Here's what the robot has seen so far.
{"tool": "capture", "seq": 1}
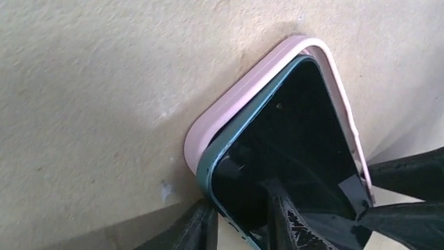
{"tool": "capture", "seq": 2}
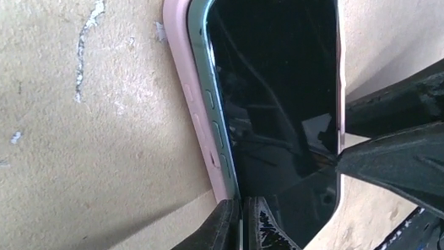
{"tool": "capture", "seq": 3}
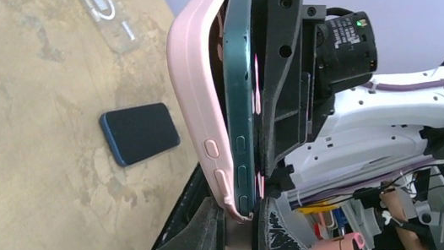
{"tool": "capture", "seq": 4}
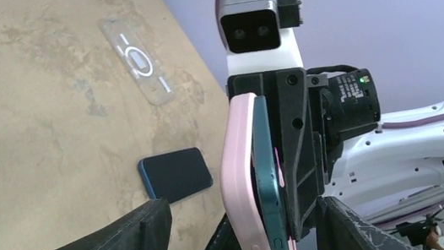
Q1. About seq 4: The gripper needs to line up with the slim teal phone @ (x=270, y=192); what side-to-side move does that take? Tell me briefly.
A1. About 0.4 in right.

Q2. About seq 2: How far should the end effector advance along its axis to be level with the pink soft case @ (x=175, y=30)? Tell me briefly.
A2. Roughly 0.8 in ahead of the tips.

